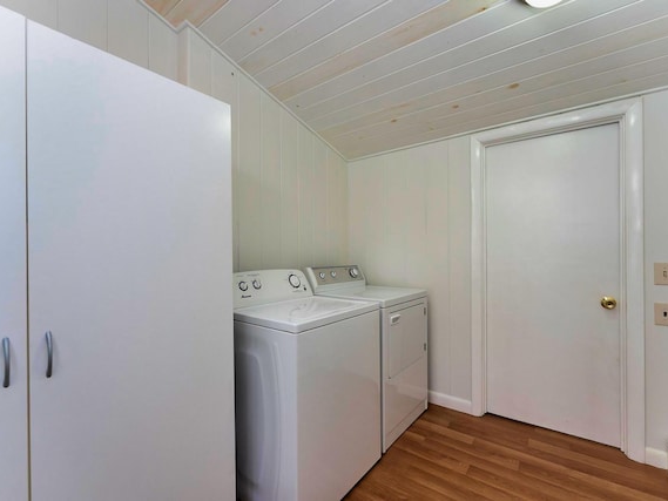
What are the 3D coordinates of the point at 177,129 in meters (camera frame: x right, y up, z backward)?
(-0.54, 0.42, -1.10)

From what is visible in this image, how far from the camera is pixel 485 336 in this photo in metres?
2.19

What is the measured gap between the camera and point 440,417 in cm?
219

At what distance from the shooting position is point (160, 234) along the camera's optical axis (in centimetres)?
105

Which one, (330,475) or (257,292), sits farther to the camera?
(257,292)

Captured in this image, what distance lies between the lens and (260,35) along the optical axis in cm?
161

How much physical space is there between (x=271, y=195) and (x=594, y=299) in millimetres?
2051

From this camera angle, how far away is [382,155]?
258 cm

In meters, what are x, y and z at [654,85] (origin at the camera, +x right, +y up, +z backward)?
(1.60, 0.83, -1.58)

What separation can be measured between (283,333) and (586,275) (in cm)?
180

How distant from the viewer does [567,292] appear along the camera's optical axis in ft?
6.34

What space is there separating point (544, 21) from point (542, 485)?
2.12 metres

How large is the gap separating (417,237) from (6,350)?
2198 mm

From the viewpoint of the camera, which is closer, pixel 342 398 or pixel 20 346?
pixel 20 346

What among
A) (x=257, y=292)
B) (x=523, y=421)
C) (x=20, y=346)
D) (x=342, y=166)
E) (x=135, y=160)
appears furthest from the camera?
(x=342, y=166)

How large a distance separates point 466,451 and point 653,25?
7.17 ft

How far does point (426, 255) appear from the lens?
2.37 m

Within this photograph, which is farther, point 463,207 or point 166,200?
point 463,207

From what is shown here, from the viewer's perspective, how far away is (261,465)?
1371mm

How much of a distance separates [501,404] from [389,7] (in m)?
2.42

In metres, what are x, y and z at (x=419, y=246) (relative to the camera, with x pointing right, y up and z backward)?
(0.65, 0.03, -2.40)

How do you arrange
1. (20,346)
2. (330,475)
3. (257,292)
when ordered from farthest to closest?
1. (257,292)
2. (330,475)
3. (20,346)

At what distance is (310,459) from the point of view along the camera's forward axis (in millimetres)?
1308
